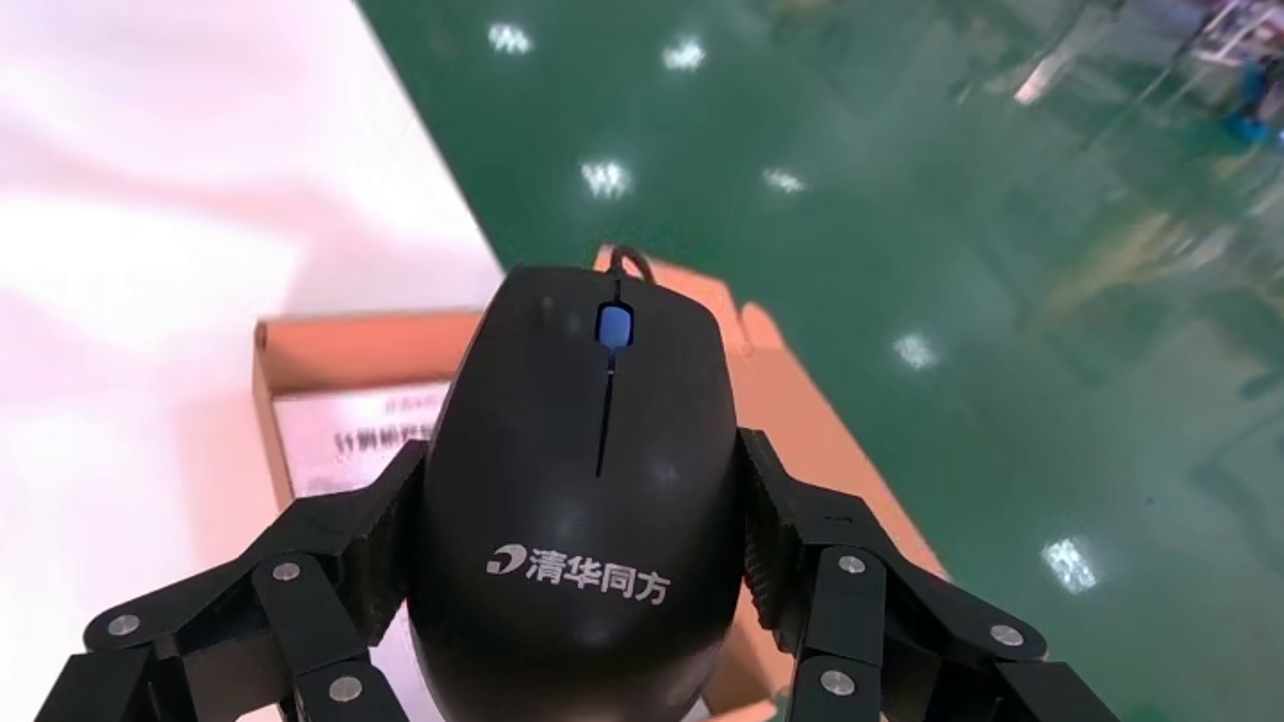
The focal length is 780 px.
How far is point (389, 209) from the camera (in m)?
0.556
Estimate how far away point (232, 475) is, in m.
0.387
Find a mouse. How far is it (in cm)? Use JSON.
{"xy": [594, 519], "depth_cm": 12.6}
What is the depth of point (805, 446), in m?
0.496
